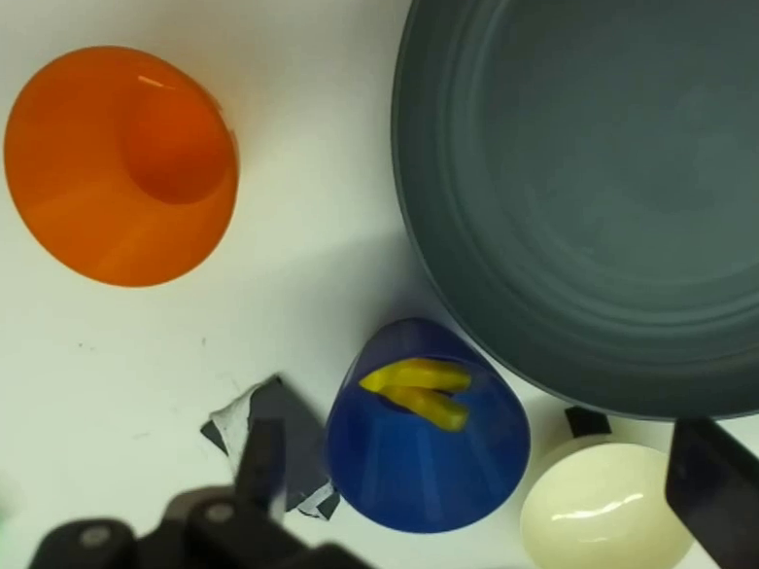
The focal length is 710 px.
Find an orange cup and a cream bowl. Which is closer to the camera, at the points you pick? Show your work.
Orange cup: at (99, 202), depth ≈ 28.8 cm
Cream bowl: at (604, 523), depth ≈ 35.4 cm
Comparison: 28.8 < 35.4
Closer: orange cup
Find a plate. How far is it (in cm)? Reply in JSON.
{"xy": [634, 211], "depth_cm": 30.9}
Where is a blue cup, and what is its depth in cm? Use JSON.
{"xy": [429, 474], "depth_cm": 30.6}
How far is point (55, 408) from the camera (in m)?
0.360
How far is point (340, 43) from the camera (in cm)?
29.2
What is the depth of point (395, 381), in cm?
29.6
